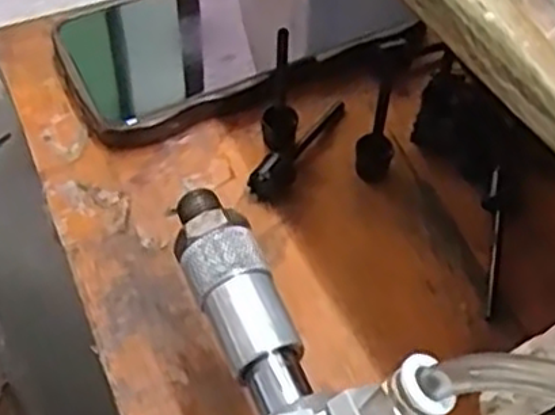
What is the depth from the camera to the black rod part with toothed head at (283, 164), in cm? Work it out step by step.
Opposite edges: (340, 101), (258, 200)
Actual size across the line of sight ≈ 5.5 cm
Size in the image = √((340 − 258)² + (200 − 101)²) = 129 px
Focal length ≈ 860 px
Depth = focal length × actual size / size in the image = 860 × 5.5 / 129 = 36.7 cm
